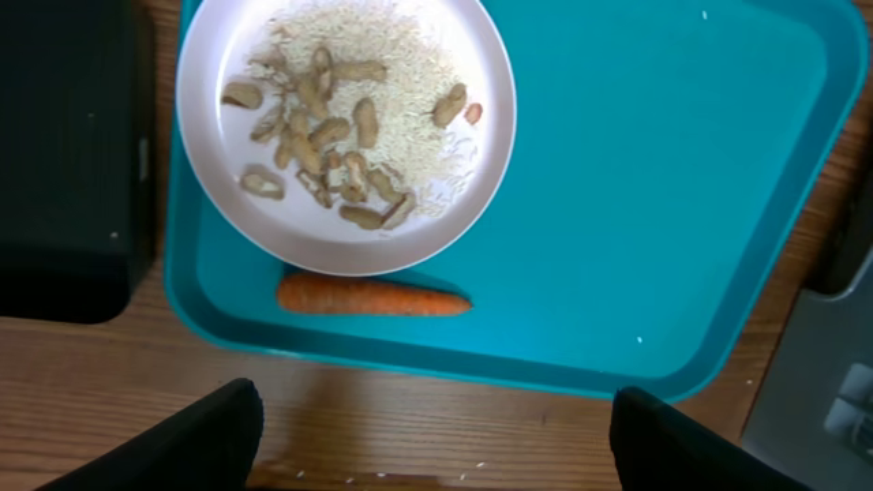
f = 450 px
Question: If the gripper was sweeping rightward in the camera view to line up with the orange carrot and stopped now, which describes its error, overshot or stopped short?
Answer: Overshot

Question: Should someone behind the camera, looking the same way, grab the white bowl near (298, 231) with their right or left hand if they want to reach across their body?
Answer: Right

